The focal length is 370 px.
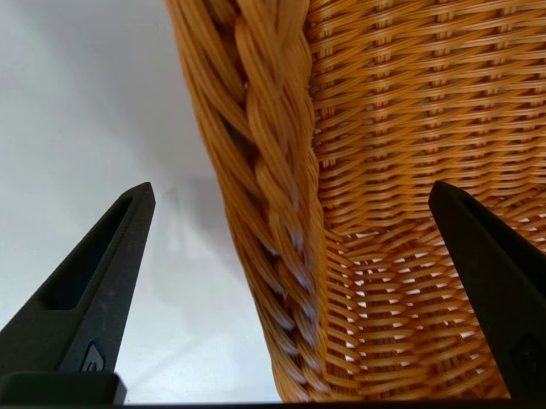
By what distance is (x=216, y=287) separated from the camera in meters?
0.206

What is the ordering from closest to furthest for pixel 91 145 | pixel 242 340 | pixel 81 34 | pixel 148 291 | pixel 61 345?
1. pixel 61 345
2. pixel 81 34
3. pixel 91 145
4. pixel 148 291
5. pixel 242 340

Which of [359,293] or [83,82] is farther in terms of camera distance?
[359,293]

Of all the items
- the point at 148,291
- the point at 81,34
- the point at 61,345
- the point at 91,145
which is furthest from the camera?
the point at 148,291

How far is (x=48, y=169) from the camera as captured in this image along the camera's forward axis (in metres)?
0.149

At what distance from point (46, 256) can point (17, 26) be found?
100mm

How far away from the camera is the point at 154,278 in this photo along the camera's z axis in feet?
0.631

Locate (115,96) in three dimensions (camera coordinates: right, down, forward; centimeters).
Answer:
(-6.0, -4.1, 13.9)

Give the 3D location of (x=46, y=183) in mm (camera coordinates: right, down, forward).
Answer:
(-95, -9, 152)

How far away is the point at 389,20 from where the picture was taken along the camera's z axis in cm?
12.4

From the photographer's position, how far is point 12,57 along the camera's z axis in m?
0.125

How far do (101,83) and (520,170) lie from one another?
18.6 centimetres

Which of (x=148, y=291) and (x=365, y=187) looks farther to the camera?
(x=148, y=291)

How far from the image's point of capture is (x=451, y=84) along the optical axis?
0.461ft

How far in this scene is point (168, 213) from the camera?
0.173m

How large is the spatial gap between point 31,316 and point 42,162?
97 millimetres

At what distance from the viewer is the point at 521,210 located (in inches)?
6.96

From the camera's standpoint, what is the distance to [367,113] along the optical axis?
141 mm

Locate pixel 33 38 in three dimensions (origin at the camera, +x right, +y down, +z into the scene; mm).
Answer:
(-81, -56, 123)

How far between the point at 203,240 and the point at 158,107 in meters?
0.070

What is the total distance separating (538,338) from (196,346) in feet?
0.648

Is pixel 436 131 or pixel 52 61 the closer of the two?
pixel 52 61

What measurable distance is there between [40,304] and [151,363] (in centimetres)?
17.9
